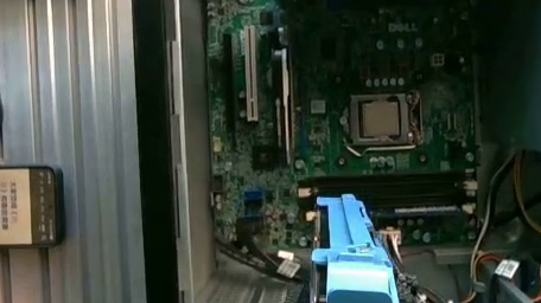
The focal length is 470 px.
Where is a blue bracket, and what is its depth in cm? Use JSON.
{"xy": [360, 270], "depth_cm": 13.4}
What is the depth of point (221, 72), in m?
0.434
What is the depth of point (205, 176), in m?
0.421
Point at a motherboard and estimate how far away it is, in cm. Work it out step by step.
Location: (333, 102)
Opposite edges: (210, 120), (473, 112)
Size in the image = √((473 − 210)² + (120 − 112)²) = 263 px
Real size ≈ 24.4 cm
Distance = focal length × real size ÷ size in the image = 470 × 24.4 ÷ 263 = 43.6 cm
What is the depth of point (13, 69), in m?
0.455
